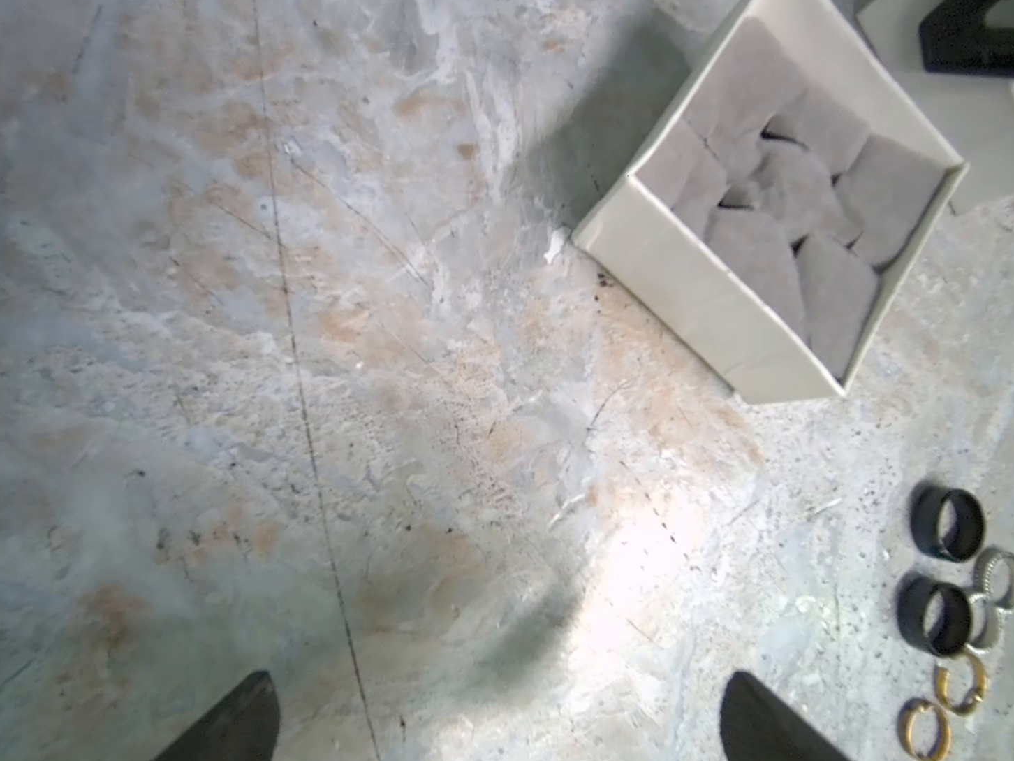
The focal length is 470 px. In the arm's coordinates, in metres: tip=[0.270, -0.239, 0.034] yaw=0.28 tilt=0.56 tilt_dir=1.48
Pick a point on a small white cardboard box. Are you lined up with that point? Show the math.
Small white cardboard box: pixel (630, 233)
Spot straight below the gripper: (476, 635)
Offset right in the picture ~ 0.033 m
Offset up in the picture ~ 0.093 m
Picture right, in the arm's axes = (cos(yaw), sin(yaw)) = (cos(0.28), sin(0.28)) = (0.961, 0.276)
Picture up, in the arm's axes = (-sin(yaw), cos(yaw)) = (-0.276, 0.961)
Move = offset right * picture right + offset up * picture up = 0.033 * (0.961, 0.276) + 0.093 * (-0.276, 0.961) = (0.006, 0.098) m
New position = tip + move = (0.270, -0.239) + (0.006, 0.098) = (0.276, -0.141) m
Length of the move = sqrt(0.006**2 + 0.098**2) = 0.098 m
Lined up (within 0.02 m)? 0.098 >= 0.02, so no
